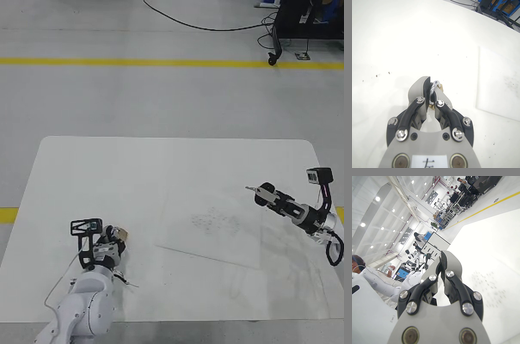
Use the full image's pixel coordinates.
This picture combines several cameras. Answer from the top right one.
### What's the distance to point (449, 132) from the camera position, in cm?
6.3

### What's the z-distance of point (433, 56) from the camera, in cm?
19.1

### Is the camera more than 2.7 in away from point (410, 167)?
No.

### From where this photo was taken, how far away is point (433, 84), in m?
0.123

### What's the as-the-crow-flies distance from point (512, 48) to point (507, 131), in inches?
13.0

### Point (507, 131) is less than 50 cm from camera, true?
Yes.

